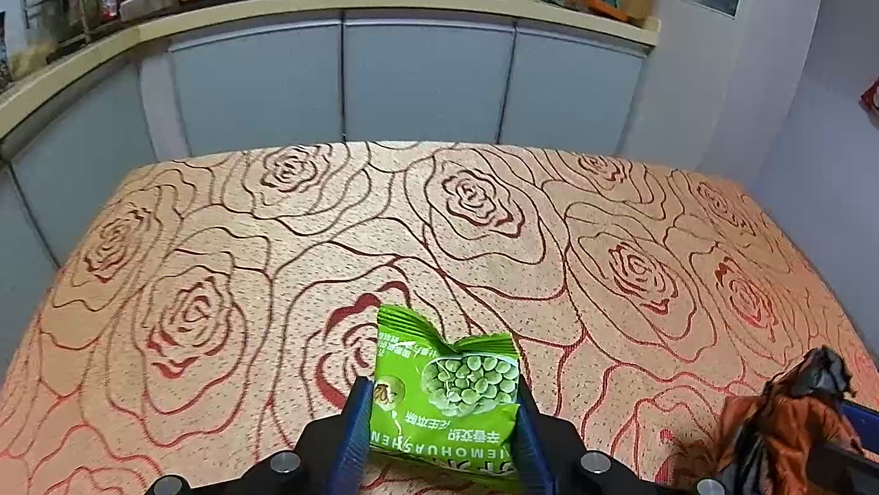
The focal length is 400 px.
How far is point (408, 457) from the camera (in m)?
0.11
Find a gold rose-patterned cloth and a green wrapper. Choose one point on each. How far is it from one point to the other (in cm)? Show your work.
Gold rose-patterned cloth: pixel (208, 320), depth ≈ 17.8 cm
Green wrapper: pixel (445, 408), depth ≈ 11.0 cm
Gap across the image ≈ 11.9 cm
Depth gap = 17.8 − 11.0 = 6.8 cm
Total distance = √(gap across the image² + depth gap²) = √(11.9² + 6.8²) = 13.7 cm
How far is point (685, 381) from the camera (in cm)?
17.5
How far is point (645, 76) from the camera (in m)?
0.82
